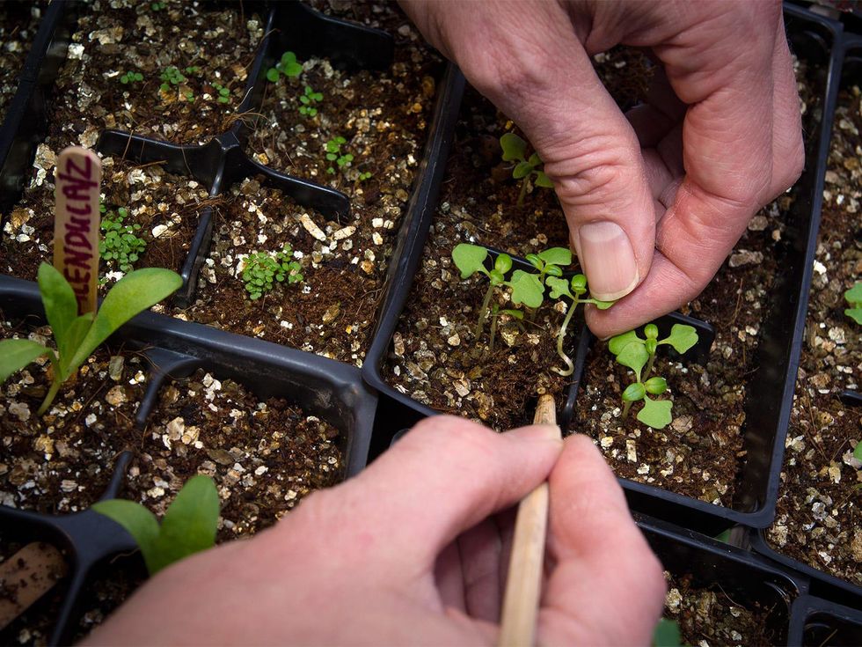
Tell me the distance from the viewpoint to the clump of tiny seedlings at (526, 287).
A: 169 mm
B: 308 mm
Answer: B
Give me the range from the camera to the tray filled with soil at (694, 391).
A: 191 mm
B: 336 mm
Answer: B
The large green leaf at (126, 305) — depth?
A: 137 mm
B: 197 mm
C: 283 mm
Answer: C
If you measured straight from the large green leaf at (126, 305) to the tray filled with soil at (694, 391) with a ruler, what would you get?
A: 88 mm
B: 158 mm
Answer: B
Estimate how far from the lens the spot at pixel (173, 233) is.
A: 325 mm
B: 494 mm
Answer: A
Which has the larger depth value, the small sprout at (175, 525) or the spot at pixel (632, 218)?
A: the spot at pixel (632, 218)
B: the small sprout at (175, 525)
Answer: A
Estimate the distance from the camera to the spot at pixel (603, 199).
A: 301 mm
B: 494 mm
C: 813 mm
Answer: A
